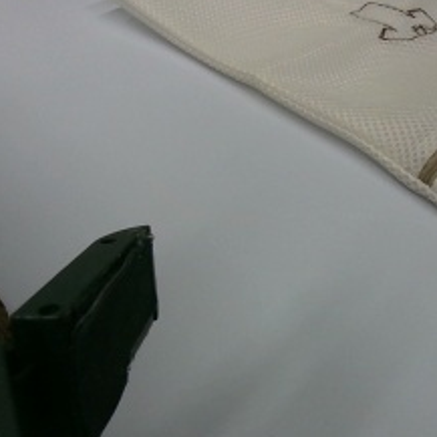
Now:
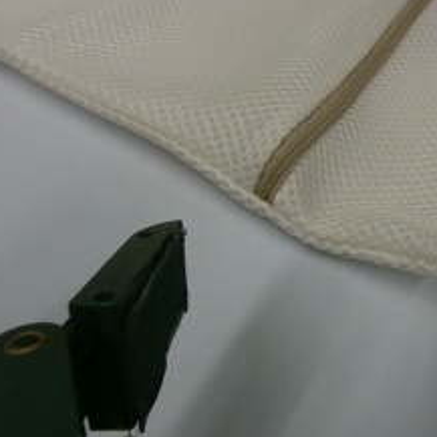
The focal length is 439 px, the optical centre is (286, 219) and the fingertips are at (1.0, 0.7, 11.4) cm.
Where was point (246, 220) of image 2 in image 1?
[409, 198]
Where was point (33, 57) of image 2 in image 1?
[272, 81]
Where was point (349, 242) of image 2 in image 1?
out of view
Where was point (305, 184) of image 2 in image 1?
out of view
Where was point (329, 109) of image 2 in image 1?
out of view
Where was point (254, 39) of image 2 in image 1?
[421, 79]
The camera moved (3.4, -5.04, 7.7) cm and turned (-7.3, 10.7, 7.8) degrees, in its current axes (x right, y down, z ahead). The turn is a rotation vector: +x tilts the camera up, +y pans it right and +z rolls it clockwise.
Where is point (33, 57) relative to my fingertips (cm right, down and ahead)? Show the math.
Match in image 1: (272, 81)
Lens distortion: small
Without the rotation = (272, 81) rotated by (7.3, -10.7, -7.8) degrees = (161, 21)
Disparity in x = 161 − 33 = 128 px
Pixels from centre = 161 − 286 = -125 px
Depth = (focal length × move right − pixels from centre × move ahead) ÷ disparity = (439 × 3.4 − (-125) × 7.7) ÷ 128 = (1492.6 − (-962.5)) ÷ 128 = 2455.1 ÷ 128 = 19.2 cm
Right of the camera = (x − centre x) × depth ÷ focal length = (33 − 286) × 19.2 ÷ 439 = -11.1 cm
Down from the camera = (y − centre y) × depth ÷ focal length = (57 − 219) × 19.2 ÷ 439 = -7.1 cm
Offset = (right, down, depth) − fingertips = (-11.1, -7.1, 19.2) − (1.0, 0.7, 11.4) = (-12.1, -7.8, 7.8) cm
Is that point where the fingertips would close? no
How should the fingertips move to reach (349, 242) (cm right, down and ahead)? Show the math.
Match in image 1: out of view, so can't triangulate
Estimated depth ≈ 15.7 cm
Right of the camera = (x − centre x) × depth ÷ focal length = (349 − 286) × 15.7 ÷ 439 = 2.3 cm
Down from the camera = (y − centre y) × depth ÷ focal length = (242 − 219) × 15.7 ÷ 439 = 0.8 cm
Offset = (right, down, depth) − fingertips = (2.3, 0.8, 15.7) − (1.0, 0.7, 11.4) = (1.3, 0.1, 4.3) cm
Is that point where the fingertips would close? no
